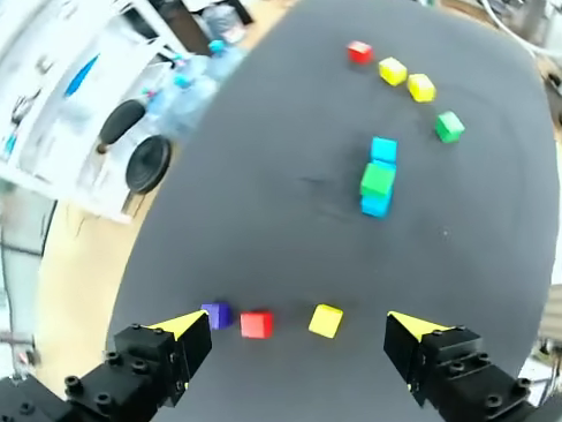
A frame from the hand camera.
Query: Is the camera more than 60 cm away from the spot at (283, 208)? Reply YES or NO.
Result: NO.
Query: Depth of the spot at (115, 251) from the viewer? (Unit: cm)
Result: ~142.1 cm.
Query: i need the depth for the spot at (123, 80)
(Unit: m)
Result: ~1.032 m.
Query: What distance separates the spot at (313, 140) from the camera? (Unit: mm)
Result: ~349 mm.
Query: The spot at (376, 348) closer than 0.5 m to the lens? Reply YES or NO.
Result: YES.
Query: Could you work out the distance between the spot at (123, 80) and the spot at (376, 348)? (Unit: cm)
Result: ~159.5 cm.
